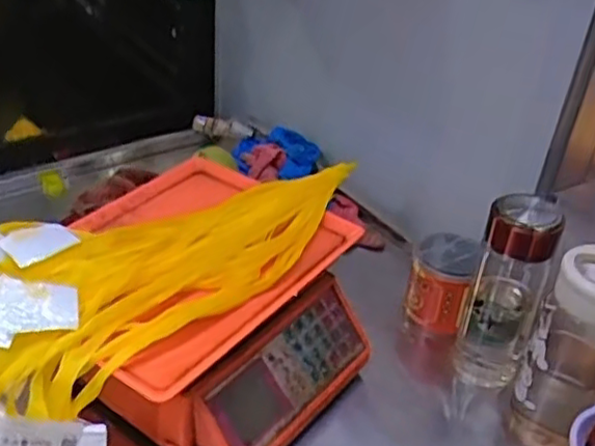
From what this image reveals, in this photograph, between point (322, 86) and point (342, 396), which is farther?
point (322, 86)

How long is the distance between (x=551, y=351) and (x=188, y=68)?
3.322 feet

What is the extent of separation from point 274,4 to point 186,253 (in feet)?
2.125

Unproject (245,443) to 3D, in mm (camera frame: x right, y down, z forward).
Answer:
(-45, 190, 586)

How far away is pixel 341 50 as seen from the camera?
108.5cm

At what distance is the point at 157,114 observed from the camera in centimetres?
138.7

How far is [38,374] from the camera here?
1.751 ft

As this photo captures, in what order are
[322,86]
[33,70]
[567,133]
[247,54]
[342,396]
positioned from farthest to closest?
[33,70], [247,54], [322,86], [567,133], [342,396]

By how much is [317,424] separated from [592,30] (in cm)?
41.9

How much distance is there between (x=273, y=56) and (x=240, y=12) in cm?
11.2

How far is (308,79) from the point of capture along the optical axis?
48.84 inches

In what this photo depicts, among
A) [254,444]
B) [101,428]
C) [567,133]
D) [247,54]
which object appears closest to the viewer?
[101,428]

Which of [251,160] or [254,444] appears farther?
[251,160]

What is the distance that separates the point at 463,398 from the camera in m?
0.732

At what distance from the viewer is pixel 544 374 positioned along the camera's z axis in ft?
2.024

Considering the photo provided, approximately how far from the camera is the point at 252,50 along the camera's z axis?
1.328 meters

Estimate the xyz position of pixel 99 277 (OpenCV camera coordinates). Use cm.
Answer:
(-17.8, 4.9, 60.7)

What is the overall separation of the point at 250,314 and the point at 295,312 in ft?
0.239

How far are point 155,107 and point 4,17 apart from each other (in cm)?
40.1

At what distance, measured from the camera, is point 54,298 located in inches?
22.07

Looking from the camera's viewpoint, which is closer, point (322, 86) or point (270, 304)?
point (270, 304)

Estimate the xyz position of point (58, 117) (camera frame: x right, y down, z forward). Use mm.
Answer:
(-535, -236, 1514)

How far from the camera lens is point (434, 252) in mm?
777
